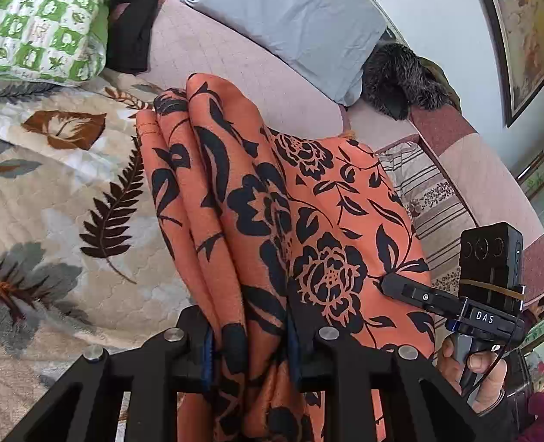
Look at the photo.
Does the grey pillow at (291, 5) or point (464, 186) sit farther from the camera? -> Point (464, 186).
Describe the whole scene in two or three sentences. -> An orange-red cloth with black flowers and leaves hangs in folds in front of the camera, with dark gripper parts around it. Behind it is a bed with a beige leaf-print cover, with pillows and other soft items around it. On the right, a hand holds a black device, and part of a framed picture shows on the wall above.
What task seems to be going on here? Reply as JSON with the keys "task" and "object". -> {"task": "picking up or handling a piece of fabric over a bed", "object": "orange-red cloth with a black floral pattern"}
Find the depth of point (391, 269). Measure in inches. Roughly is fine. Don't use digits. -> Seven inches.
